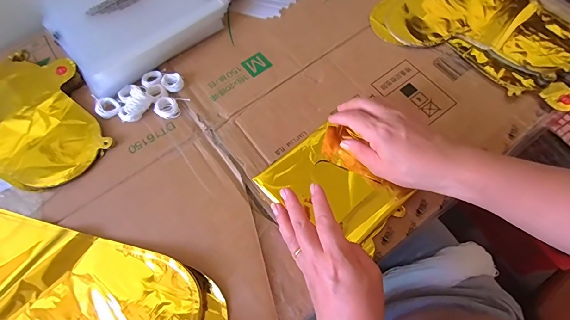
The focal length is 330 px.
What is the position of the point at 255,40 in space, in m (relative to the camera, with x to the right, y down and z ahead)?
(-0.044, -0.174, 0.484)

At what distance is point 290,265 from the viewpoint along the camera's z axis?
36.0 centimetres

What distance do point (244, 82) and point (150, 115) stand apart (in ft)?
0.439

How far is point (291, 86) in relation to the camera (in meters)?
0.445

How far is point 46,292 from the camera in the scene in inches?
13.83

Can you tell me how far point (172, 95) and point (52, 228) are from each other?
0.215 meters

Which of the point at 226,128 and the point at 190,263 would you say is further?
the point at 226,128

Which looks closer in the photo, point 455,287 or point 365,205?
point 365,205

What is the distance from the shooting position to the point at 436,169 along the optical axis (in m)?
0.319

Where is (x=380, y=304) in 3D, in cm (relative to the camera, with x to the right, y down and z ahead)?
(8.5, 12.9, 29.4)

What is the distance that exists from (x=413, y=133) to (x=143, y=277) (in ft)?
1.028

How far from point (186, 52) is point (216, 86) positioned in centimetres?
8.6

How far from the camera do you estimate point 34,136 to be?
432 mm

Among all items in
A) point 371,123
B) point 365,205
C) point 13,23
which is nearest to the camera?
point 371,123

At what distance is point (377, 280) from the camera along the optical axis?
30.6cm

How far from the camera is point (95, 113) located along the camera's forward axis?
0.442 metres

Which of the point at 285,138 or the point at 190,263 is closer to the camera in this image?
the point at 190,263

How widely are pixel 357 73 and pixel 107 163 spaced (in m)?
0.347

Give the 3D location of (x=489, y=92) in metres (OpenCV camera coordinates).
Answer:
(0.266, -0.088, 0.432)

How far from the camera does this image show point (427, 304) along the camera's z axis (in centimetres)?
43.6

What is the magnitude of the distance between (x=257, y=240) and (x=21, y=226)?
0.903 feet

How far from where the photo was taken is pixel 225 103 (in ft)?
1.443

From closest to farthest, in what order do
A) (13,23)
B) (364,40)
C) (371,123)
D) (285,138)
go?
(371,123)
(285,138)
(364,40)
(13,23)
